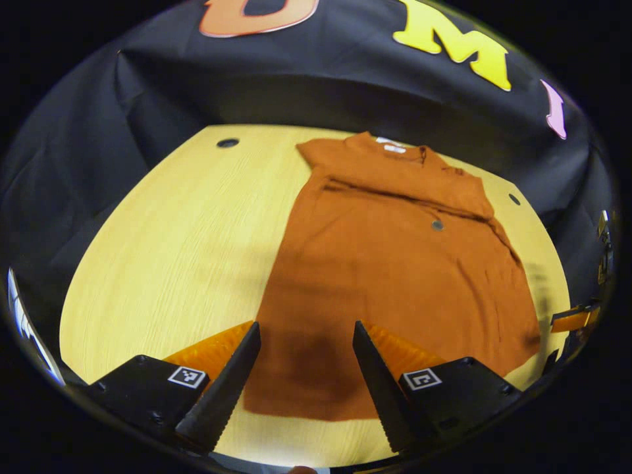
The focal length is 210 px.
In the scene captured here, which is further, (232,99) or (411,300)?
(232,99)

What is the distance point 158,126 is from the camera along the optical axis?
0.362 meters

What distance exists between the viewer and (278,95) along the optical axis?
307mm

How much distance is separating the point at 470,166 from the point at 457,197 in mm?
202

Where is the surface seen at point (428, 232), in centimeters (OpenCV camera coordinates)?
(15.3, -0.7, 25.8)

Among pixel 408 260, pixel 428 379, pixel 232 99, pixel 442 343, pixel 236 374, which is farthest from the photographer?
pixel 232 99

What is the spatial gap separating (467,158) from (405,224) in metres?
0.333

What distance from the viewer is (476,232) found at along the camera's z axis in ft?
0.895

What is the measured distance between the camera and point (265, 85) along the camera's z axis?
280 mm

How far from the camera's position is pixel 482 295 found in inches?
8.19

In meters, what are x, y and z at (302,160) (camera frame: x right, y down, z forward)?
(-0.022, -0.146, 0.332)

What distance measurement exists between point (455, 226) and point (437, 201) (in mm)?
53

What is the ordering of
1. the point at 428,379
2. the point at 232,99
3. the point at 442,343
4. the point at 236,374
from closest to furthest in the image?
the point at 428,379 → the point at 236,374 → the point at 442,343 → the point at 232,99

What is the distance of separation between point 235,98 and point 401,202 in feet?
1.252

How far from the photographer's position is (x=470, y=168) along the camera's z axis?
38.4cm

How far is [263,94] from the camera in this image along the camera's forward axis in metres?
0.302

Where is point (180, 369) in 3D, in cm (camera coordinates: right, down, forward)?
(-5.9, 6.5, 5.9)

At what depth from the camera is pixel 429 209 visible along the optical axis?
0.942ft

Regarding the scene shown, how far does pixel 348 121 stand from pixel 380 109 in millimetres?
73

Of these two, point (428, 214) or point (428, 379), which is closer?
point (428, 379)

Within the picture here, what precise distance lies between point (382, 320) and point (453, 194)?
0.273 m

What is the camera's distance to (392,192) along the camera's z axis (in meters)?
0.292
